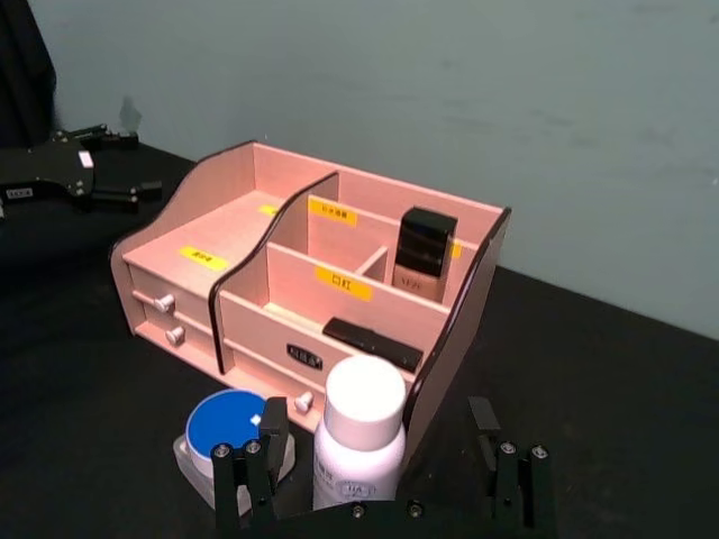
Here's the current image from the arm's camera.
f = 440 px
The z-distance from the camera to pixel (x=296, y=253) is 35.3 cm.
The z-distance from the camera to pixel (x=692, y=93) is 39.5 cm.
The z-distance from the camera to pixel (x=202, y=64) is 68.4 cm.
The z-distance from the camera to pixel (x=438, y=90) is 51.3 cm.
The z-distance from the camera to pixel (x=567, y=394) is 38.4 cm.
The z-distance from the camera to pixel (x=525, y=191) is 51.4 cm.
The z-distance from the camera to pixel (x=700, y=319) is 47.8 cm.
